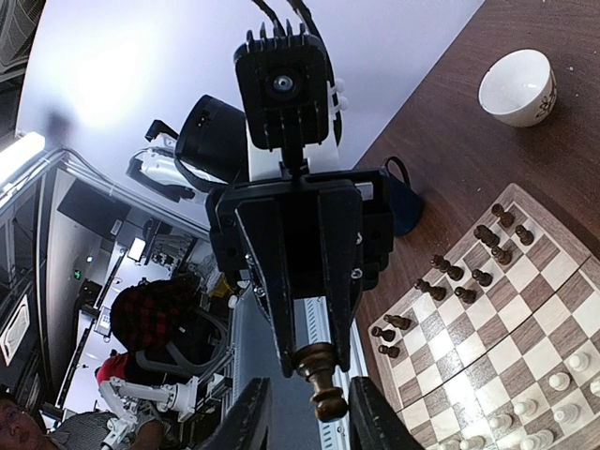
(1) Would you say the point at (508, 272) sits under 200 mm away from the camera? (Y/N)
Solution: N
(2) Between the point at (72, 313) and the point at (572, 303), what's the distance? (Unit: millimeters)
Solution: They're about 4106 mm apart.
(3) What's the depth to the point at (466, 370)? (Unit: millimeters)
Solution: The depth is 278 mm.
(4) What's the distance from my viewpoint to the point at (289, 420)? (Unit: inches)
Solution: Estimated at 20.7 in.
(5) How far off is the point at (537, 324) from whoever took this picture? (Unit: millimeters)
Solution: I'd estimate 233 mm.
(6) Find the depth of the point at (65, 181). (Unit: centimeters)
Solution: Estimated at 263.3 cm.
